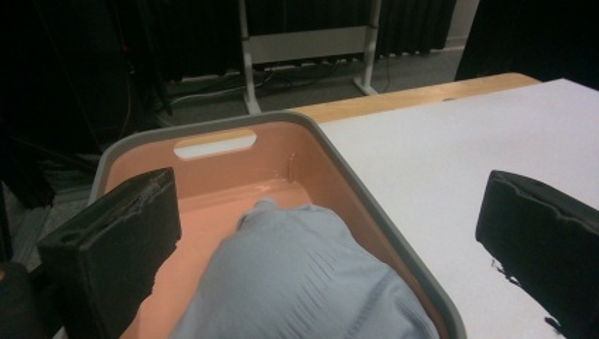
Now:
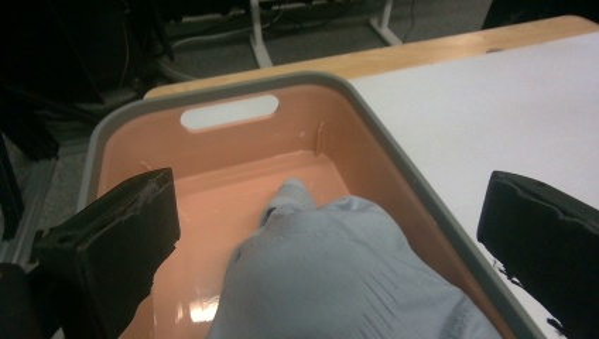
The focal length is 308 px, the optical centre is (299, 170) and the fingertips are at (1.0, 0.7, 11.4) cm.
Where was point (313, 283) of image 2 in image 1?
[270, 257]
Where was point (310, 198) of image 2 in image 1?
[279, 210]
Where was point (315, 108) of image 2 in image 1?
[286, 141]
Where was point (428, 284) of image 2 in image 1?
[362, 259]
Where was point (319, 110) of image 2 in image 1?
[290, 143]
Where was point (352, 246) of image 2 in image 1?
[304, 233]
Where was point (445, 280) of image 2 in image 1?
[377, 258]
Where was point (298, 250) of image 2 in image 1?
[261, 237]
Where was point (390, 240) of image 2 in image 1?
[336, 231]
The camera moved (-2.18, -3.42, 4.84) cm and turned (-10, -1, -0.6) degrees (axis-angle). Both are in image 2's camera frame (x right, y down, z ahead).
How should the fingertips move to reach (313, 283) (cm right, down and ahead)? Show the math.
Match in image 1: (270, 257)
Lens distortion: small
Corrected for the turn = (270, 257) rotated by (10, 1, 0.6) degrees = (276, 201)
Parallax in y = 201 - 283 = -82 px
Pixels from centre = 201 - 170 = 31 px
Depth = (focal length * move down - pixels from centre * move ahead) / parallax = (308 * (-3.42) - 31 * 4.84) / (-82) = (-1053.36 - 150.04) / (-82) = -1203.4 / (-82) = 14.7 cm
Right of the camera = (x - centre x) * depth / focal length = (313 - 299) * 14.7 / 308 = 0.7 cm
Down from the camera = (y - centre y) * depth / focal length = (283 - 170) * 14.7 / 308 = 5.4 cm
From the fingertips = (right, down, depth) - fingertips = (0.7, 5.4, 14.7) - (1.0, 0.7, 11.4) = (-0.3, 4.7, 3.3) cm
Between the fingers? no
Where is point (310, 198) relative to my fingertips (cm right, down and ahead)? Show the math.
Match in image 1: (279, 210)
Lens distortion: small
Corrected for the turn = (279, 210) rotated by (10, 1, 0.6) degrees = (284, 156)
Parallax in y = 156 - 198 = -42 px
Pixels from centre = 156 - 170 = -14 px
Depth = (focal length * move down - pixels from centre * move ahead) / parallax = (308 * (-3.42) - (-14) * 4.84) / (-42) = (-1053.36 - (-67.76)) / (-42) = -985.6 / (-42) = 23.5 cm
Right of the camera = (x - centre x) * depth / focal length = (310 - 299) * 23.5 / 308 = 0.8 cm
Down from the camera = (y - centre y) * depth / focal length = (198 - 170) * 23.5 / 308 = 2.1 cm
From the fingertips = (right, down, depth) - fingertips = (0.8, 2.1, 23.5) - (1.0, 0.7, 11.4) = (-0.2, 1.4, 12.1) cm
Between the fingers? no
